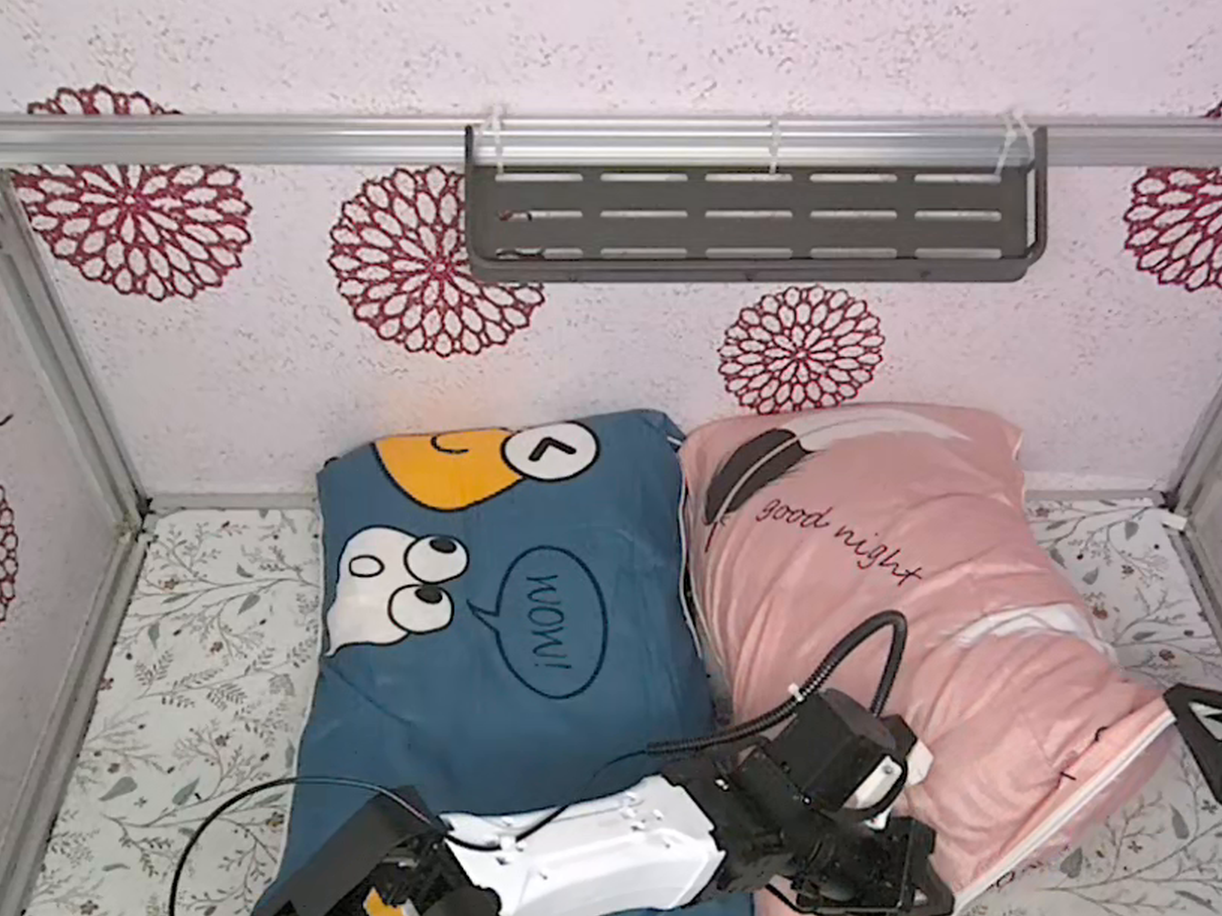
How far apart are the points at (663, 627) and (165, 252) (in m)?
0.582
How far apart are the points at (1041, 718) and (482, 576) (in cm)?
52.6
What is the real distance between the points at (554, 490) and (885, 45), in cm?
49.3
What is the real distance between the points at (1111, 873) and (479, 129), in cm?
82.6
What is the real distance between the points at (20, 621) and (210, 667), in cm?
17.7
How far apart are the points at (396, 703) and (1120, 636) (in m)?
0.718
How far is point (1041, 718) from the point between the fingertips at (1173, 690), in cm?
9.1
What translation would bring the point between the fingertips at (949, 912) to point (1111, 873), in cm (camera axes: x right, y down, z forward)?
18.1, 0.4, 13.7
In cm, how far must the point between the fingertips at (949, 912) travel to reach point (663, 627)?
35.2
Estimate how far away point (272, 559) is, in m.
1.189
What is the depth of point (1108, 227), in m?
1.037
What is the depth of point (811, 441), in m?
1.108
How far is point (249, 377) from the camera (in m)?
1.146
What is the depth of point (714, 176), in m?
0.971
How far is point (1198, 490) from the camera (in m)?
1.248
